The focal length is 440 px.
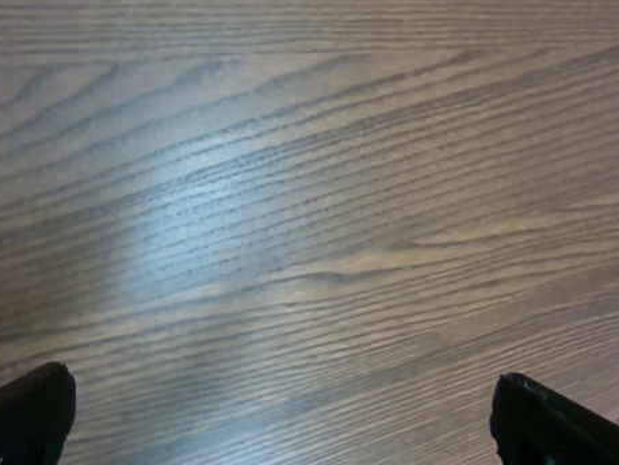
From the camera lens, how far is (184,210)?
8.94 inches

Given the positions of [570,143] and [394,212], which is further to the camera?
[570,143]

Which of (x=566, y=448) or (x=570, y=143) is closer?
(x=566, y=448)

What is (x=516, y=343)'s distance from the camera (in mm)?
317

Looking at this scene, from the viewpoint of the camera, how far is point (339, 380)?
0.853 ft

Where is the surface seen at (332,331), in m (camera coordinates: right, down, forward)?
(0.013, 0.058, 0.259)

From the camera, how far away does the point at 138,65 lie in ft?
0.722

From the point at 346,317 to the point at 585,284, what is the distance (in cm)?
20.9

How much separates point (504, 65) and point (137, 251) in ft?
0.919

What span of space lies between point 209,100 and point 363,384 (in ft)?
0.612

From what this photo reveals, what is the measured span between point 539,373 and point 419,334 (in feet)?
0.366

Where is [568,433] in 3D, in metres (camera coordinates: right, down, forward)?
(0.042, 0.033, 0.073)

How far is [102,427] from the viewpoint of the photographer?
20.8 centimetres

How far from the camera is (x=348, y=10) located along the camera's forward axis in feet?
0.889

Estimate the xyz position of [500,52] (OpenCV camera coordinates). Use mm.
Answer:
(136, -129, 320)

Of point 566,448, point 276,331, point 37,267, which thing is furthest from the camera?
point 276,331

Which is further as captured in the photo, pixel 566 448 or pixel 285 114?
pixel 285 114

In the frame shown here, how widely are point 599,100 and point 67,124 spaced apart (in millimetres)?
384

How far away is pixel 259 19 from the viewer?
24.7 cm

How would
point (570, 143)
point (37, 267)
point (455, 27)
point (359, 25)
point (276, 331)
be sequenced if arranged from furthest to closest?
point (570, 143), point (455, 27), point (359, 25), point (276, 331), point (37, 267)

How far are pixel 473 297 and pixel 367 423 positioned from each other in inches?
4.32

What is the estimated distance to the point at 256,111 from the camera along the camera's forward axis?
245mm

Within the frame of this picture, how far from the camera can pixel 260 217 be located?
0.244 metres
